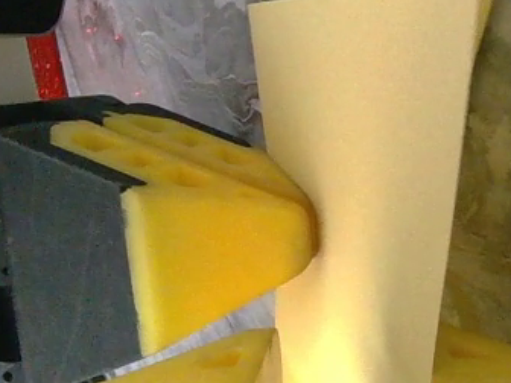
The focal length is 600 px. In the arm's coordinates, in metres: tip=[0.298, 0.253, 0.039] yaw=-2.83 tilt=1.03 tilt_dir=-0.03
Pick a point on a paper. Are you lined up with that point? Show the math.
Paper: pixel (364, 333)
Spot straight below the gripper: (391, 336)
Offset right in the picture ≈ -0.010 m
Offset up in the picture ≈ -0.004 m
Picture right, in the arm's axes = (cos(yaw), sin(yaw)) = (cos(-2.83), sin(-2.83)) = (-0.952, -0.307)
Picture up, in the arm's axes = (-sin(yaw), cos(yaw)) = (0.307, -0.952)
Move = offset right · picture right + offset up · picture up = -0.010 · (-0.952, -0.307) + (-0.004) · (0.307, -0.952) = (0.008, 0.007) m
New position = tip + move = (0.298, 0.253) + (0.008, 0.007) = (0.306, 0.260) m
Distance to move = √(0.008² + 0.007²) = 0.011 m
Lined up (within 0.02 m)? 0.011 < 0.02, so yes
